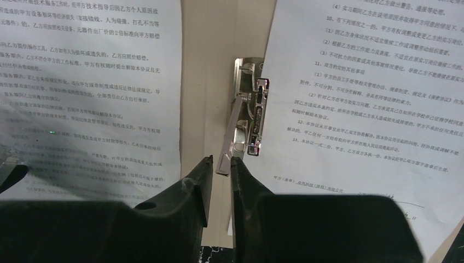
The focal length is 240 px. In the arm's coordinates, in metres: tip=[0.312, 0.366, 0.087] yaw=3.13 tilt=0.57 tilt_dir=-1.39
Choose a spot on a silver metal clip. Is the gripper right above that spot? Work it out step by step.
Silver metal clip: at (244, 131)
Spot straight below the gripper: (231, 130)
Offset right in the image ≈ 0.012 m
Offset up in the image ≈ 0.000 m
Image right, in the arm's axes = (cos(yaw), sin(yaw)) = (cos(3.13), sin(3.13)) = (-1.000, 0.012)
Image up, in the arm's axes = (-sin(yaw), cos(yaw)) = (-0.012, -1.000)
Move = offset right * image right + offset up * image up = 0.012 * (-1.000, 0.012) + 0.000 * (-0.012, -1.000) = (-0.012, 0.000) m
New position = tip + move = (0.312, 0.366) + (-0.012, 0.000) = (0.300, 0.366) m
Distance to move = sqrt((-0.012)^2 + 0.000^2) = 0.012 m
Lined up (within 0.02 m)? 0.012 < 0.02, so yes
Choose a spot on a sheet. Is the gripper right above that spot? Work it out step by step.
Sheet: at (91, 52)
Spot straight below the gripper: (231, 130)
Offset right in the image ≈ -0.118 m
Offset up in the image ≈ 0.067 m
Image right, in the arm's axes = (cos(yaw), sin(yaw)) = (cos(3.13), sin(3.13)) = (-1.000, 0.012)
Image up, in the arm's axes = (-sin(yaw), cos(yaw)) = (-0.012, -1.000)
Move = offset right * image right + offset up * image up = -0.118 * (-1.000, 0.012) + 0.067 * (-0.012, -1.000) = (0.117, -0.068) m
New position = tip + move = (0.312, 0.366) + (0.117, -0.068) = (0.429, 0.298) m
Distance to move = sqrt(0.117^2 + (-0.068)^2) = 0.135 m
Lined up (within 0.02 m)? 0.135 >= 0.02, so no
